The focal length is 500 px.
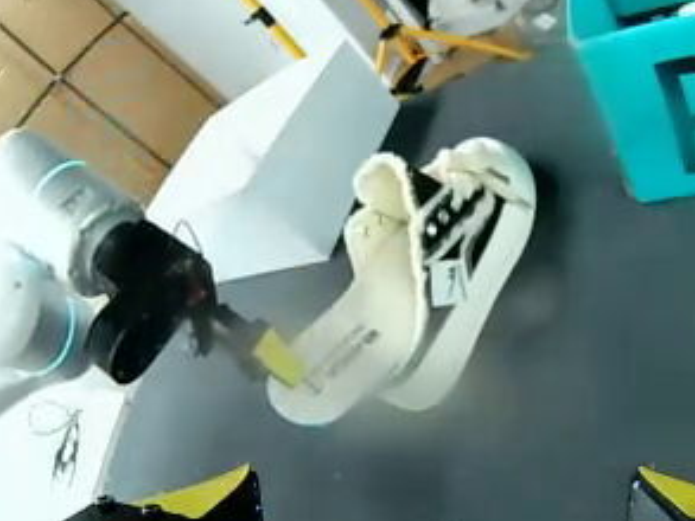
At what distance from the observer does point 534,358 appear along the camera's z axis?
34.1 cm

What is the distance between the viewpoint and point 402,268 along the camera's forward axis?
0.374 m

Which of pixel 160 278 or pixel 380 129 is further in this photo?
pixel 380 129

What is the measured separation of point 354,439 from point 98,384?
1.363 m

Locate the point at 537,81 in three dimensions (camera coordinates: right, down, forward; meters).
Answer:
(0.220, -0.222, 0.550)

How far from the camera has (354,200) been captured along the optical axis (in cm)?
64.6

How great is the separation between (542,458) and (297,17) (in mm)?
2355

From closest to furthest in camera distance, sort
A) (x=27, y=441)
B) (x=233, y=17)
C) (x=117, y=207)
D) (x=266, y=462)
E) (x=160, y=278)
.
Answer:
1. (x=160, y=278)
2. (x=117, y=207)
3. (x=266, y=462)
4. (x=27, y=441)
5. (x=233, y=17)

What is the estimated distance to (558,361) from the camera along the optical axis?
32.7 cm

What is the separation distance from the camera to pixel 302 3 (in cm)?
215.5

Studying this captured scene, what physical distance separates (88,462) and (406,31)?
6.957ft

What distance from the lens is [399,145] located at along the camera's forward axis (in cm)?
66.0

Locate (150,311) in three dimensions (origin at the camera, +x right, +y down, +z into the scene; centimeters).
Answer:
(-14.4, 3.4, 34.4)

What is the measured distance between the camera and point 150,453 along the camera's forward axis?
64.8 centimetres

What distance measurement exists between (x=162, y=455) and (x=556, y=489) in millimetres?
537

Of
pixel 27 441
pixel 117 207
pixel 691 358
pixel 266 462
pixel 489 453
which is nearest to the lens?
pixel 691 358

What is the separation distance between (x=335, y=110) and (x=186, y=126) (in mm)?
1256

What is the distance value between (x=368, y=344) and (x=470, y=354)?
0.087 meters

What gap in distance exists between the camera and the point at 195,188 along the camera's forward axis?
89.6 centimetres

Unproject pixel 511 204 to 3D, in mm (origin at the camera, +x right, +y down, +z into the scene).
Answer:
(135, -48, 400)

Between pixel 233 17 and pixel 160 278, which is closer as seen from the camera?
pixel 160 278

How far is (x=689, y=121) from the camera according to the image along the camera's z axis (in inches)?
10.74

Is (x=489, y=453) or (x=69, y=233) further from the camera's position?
(x=69, y=233)
